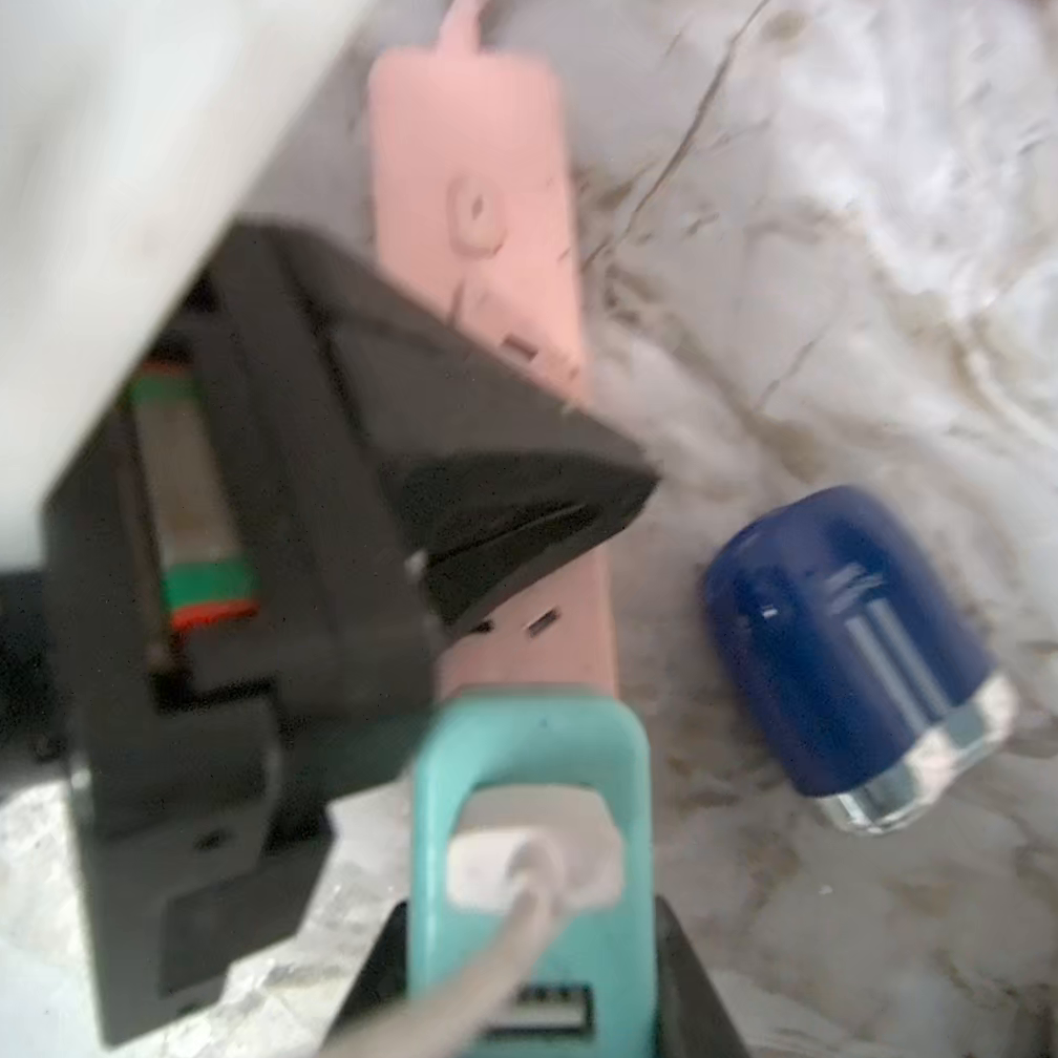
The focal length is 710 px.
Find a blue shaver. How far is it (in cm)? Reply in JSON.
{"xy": [877, 693], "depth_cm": 15.4}
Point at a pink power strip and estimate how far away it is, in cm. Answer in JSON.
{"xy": [472, 199], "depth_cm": 15.5}
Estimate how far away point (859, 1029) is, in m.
0.176
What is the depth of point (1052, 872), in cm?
19.2
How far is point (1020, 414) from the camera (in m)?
0.209
